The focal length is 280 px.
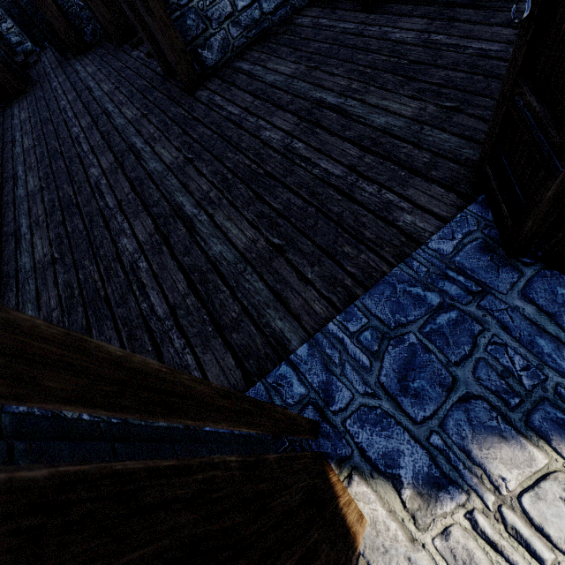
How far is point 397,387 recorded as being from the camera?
5.20 ft

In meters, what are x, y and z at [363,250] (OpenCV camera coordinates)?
(0.60, -0.24, 2.09)

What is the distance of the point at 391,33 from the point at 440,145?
219 cm

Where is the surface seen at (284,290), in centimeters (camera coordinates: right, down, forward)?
(2, 6, 214)

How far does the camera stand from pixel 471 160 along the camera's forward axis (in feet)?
7.16

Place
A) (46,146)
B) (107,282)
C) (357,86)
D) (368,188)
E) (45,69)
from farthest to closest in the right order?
1. (45,69)
2. (46,146)
3. (357,86)
4. (107,282)
5. (368,188)

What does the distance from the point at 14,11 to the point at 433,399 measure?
17.8 m

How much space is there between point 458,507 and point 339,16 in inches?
224

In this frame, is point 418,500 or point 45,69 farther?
point 45,69

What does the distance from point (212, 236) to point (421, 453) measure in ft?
7.45

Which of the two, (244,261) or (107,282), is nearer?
(244,261)

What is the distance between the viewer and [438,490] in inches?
52.2

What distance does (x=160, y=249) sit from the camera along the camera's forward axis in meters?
2.83

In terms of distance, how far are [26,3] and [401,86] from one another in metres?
10.8

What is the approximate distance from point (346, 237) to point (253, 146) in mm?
1747

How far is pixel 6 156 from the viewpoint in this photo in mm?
5824

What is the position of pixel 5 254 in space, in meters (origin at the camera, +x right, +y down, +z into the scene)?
(-3.71, -0.37, 3.79)

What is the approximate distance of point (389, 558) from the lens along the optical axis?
1.27 meters

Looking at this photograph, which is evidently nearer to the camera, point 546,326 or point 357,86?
point 546,326

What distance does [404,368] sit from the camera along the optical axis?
5.31 ft

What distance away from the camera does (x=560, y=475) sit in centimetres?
123

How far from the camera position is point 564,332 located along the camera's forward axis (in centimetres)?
147

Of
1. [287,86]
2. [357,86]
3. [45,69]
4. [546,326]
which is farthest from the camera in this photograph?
[45,69]
